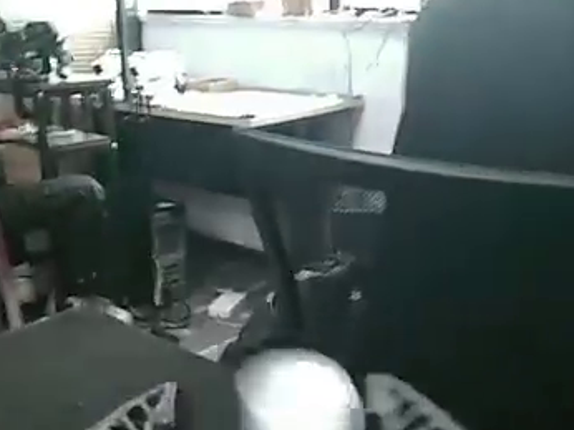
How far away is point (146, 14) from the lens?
3.081m

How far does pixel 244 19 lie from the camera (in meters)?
2.776

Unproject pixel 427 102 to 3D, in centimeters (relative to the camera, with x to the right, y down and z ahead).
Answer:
(15.9, -12.7, 87.4)

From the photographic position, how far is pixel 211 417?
56.8 centimetres

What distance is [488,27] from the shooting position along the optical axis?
827 mm

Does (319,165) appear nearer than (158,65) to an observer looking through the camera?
Yes

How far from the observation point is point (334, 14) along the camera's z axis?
257.5 cm

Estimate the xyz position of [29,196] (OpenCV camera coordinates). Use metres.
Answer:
(-0.709, -0.050, 2.055)

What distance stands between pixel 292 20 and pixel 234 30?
0.285m

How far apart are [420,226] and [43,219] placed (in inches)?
60.78

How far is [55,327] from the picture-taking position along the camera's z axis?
0.710 meters

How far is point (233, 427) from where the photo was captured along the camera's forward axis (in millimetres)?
556

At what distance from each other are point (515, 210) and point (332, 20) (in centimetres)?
194.4

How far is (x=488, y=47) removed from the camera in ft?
2.703

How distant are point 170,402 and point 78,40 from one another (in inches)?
128.84

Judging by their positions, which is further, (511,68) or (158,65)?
(158,65)

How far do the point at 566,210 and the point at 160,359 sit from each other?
0.387 metres

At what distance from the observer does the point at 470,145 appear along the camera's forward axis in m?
0.837

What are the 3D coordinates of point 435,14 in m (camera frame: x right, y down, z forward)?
(0.167, -0.225, 0.878)

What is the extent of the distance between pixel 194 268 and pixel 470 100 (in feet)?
6.248
